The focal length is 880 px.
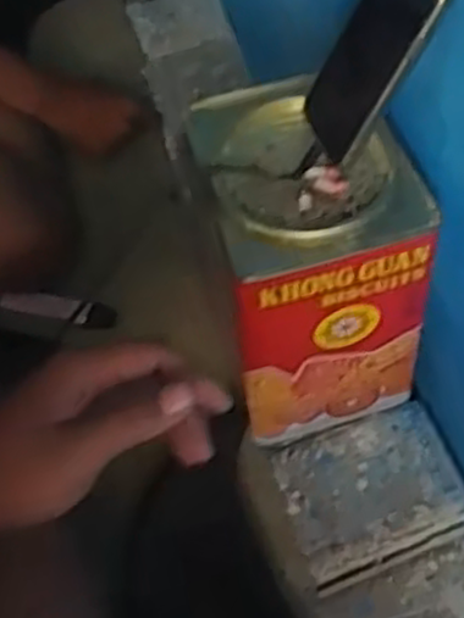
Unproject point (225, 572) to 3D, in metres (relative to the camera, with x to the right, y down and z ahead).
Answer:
(-0.004, 0.169, 0.610)

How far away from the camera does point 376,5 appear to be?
531 millimetres

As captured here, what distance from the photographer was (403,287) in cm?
60.7

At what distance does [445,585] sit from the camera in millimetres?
674

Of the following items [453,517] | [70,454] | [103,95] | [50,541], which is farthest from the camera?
[103,95]

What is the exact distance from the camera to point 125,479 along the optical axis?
0.61 metres

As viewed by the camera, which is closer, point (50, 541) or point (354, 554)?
point (50, 541)

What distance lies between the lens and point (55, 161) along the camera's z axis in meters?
0.93

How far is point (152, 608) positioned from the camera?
1.934 ft

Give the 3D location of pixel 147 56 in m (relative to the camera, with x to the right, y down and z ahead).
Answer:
(-0.106, -0.314, 1.068)

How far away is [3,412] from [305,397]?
0.29 metres

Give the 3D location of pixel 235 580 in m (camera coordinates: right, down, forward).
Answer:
(0.003, 0.174, 0.610)

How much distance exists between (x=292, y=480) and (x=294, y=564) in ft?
0.22

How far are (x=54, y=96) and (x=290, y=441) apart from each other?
435 millimetres

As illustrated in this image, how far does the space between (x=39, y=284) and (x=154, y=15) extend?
442mm

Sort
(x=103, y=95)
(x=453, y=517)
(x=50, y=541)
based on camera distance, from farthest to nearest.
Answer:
(x=103, y=95)
(x=453, y=517)
(x=50, y=541)

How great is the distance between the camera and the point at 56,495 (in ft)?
1.46

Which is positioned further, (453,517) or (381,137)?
(453,517)

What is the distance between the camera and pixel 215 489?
629 mm

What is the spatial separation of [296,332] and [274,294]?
5.6 centimetres

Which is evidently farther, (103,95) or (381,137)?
(103,95)

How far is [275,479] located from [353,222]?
248 mm

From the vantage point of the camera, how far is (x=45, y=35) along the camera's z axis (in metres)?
1.09
